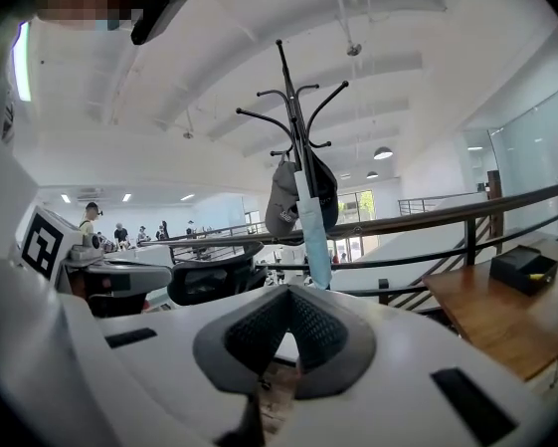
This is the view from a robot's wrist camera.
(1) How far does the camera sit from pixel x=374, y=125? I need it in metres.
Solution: 3.435 m.
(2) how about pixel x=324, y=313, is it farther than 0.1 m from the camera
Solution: No.
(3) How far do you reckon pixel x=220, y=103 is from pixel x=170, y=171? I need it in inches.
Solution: 101.1 in.
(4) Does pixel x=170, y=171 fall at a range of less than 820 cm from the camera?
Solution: Yes.
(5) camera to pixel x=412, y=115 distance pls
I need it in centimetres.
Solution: 271.9 cm.
